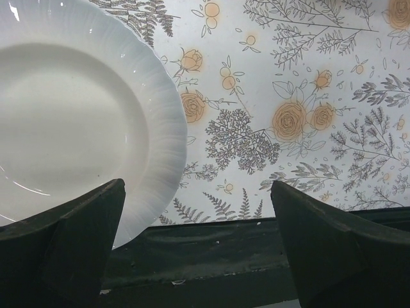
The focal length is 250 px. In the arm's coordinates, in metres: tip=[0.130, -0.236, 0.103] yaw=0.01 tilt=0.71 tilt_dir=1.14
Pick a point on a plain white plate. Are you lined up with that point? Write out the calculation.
Plain white plate: pixel (71, 122)
Spot straight below the gripper: (176, 165)
Gap right in the picture ≈ -0.075 m
Gap up in the picture ≈ 0.033 m
Picture right, in the arm's axes = (cos(yaw), sin(yaw)) = (cos(0.01), sin(0.01)) = (1.000, 0.010)
Picture up, in the arm's axes = (-sin(yaw), cos(yaw)) = (-0.010, 1.000)
Move = gap right × picture right + gap up × picture up = -0.075 × (1.000, 0.010) + 0.033 × (-0.010, 1.000) = (-0.075, 0.032) m
Target = tip + move = (0.130, -0.236) + (-0.075, 0.032) = (0.055, -0.204) m
Length of the move = √((-0.075)² + 0.032²) = 0.082 m
Lined up (within 0.02 m)? 0.082 ≥ 0.02, so no
